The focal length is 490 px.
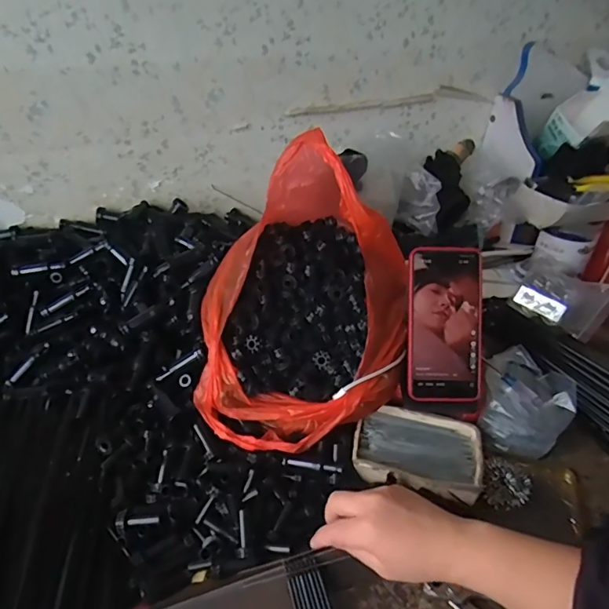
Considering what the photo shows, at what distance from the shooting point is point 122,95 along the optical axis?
24.77 inches

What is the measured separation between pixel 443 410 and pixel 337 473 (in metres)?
0.141

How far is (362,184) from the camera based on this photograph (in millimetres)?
712

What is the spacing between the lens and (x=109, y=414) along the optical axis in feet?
1.653

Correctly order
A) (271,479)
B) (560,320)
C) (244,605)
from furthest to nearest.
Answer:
(560,320), (271,479), (244,605)

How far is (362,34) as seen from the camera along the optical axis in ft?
2.280

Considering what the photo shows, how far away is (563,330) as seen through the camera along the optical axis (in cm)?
70.9

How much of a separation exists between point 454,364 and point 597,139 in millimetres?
546

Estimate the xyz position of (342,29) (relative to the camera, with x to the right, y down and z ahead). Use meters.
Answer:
(0.053, -0.386, 0.682)

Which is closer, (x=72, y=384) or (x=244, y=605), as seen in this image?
(x=244, y=605)

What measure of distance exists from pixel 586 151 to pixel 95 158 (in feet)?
2.512

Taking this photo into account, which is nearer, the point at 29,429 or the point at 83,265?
the point at 29,429

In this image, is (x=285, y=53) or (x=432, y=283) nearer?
(x=432, y=283)

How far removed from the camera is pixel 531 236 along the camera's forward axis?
2.739ft

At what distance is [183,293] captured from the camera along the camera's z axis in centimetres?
57.7

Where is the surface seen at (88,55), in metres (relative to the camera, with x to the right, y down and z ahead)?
(-0.263, -0.303, 0.591)

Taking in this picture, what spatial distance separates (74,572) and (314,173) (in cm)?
44.2

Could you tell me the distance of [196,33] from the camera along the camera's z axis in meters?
0.619

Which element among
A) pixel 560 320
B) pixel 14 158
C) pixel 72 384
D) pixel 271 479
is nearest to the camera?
pixel 271 479

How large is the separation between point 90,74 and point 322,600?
0.631 meters

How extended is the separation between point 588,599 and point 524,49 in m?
0.813

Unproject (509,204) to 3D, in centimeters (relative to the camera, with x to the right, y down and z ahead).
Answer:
(33.4, -16.3, 79.0)

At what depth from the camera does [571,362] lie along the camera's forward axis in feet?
1.948
